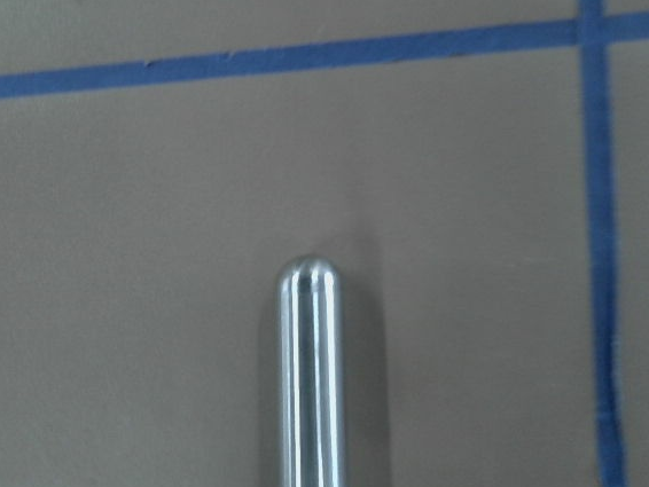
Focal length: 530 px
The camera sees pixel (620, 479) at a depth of 0.185m.
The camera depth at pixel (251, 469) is 0.202m.
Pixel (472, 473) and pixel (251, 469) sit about 0.082m from each other.
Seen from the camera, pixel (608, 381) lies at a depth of 0.186m.
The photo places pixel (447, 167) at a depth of 0.196m.
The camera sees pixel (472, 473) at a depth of 0.191m.
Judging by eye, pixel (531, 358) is 0.190m from the camera.
